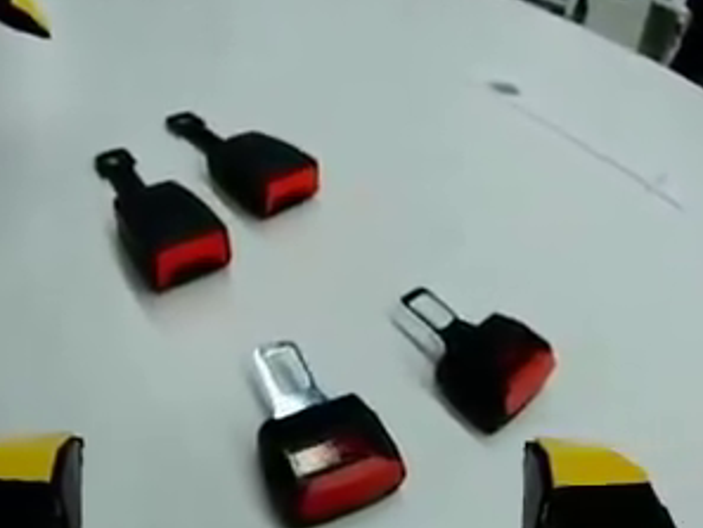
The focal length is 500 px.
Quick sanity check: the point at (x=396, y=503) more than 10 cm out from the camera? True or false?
true
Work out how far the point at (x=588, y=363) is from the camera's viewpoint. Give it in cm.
Its depth is about 27.8 cm.
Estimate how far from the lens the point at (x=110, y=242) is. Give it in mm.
Estimated at 291 mm.
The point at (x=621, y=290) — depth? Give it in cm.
Depth: 33.0 cm.
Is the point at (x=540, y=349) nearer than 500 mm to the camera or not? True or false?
true
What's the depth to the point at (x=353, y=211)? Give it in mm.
The camera is 352 mm from the point at (x=353, y=211).
